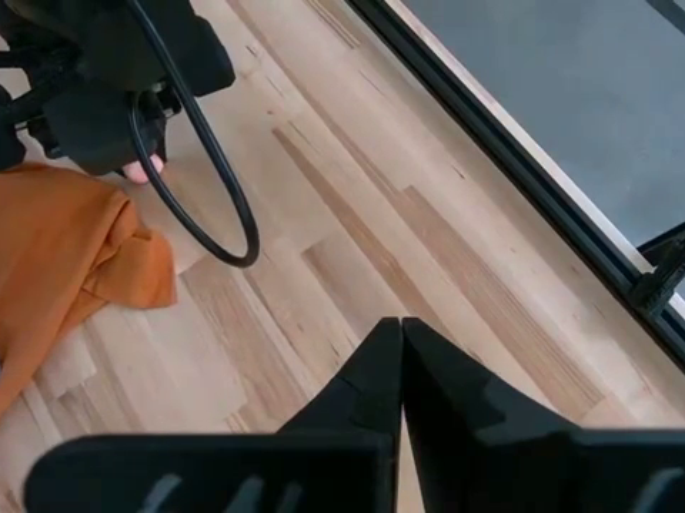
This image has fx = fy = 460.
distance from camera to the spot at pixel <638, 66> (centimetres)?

About 144.8 cm from the camera.

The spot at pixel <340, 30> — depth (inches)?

It's 17.9 in away.

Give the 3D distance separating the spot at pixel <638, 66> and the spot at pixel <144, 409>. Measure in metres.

Around 1.723 m, point to point.

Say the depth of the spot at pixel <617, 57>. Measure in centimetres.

146.2 cm.

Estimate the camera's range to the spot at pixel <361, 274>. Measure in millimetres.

That's 380 mm.

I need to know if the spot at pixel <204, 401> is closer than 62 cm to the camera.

yes

